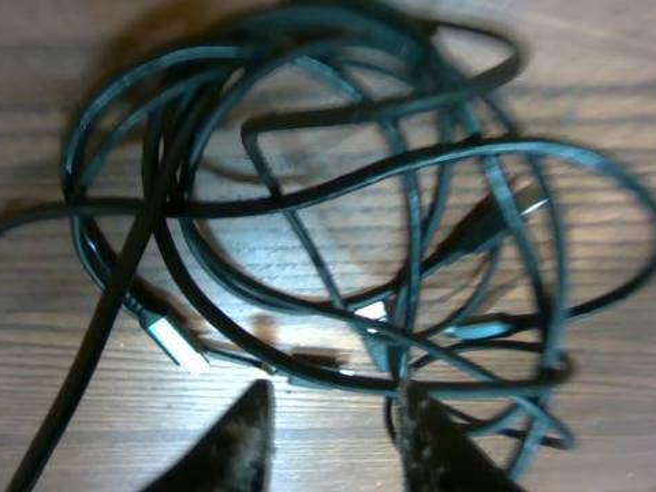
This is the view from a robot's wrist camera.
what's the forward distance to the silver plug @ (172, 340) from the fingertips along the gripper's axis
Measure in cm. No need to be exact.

6

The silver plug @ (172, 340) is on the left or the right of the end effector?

left

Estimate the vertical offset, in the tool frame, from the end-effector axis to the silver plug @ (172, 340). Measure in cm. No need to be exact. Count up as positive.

-3

